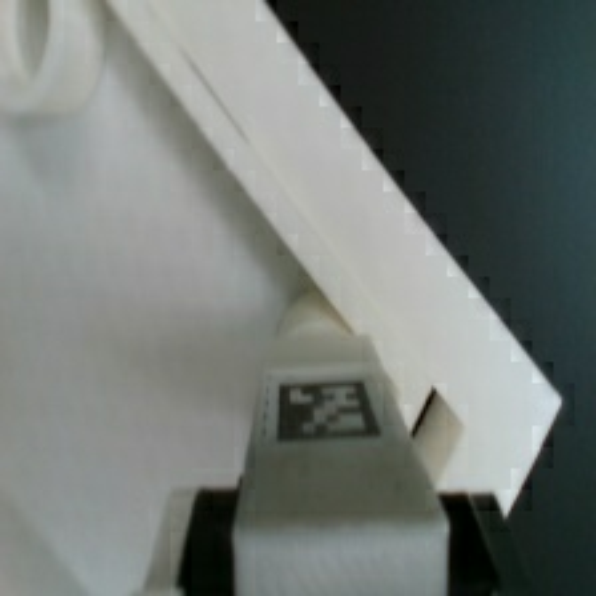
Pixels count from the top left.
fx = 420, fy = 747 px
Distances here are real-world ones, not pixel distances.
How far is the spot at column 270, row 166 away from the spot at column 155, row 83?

About 2.1 in apart.

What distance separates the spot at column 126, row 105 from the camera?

The camera is 5.9 in from the spot at column 126, row 105.

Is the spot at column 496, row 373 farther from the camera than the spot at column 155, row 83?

no

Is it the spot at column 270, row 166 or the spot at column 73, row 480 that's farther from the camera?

The spot at column 73, row 480, by depth.

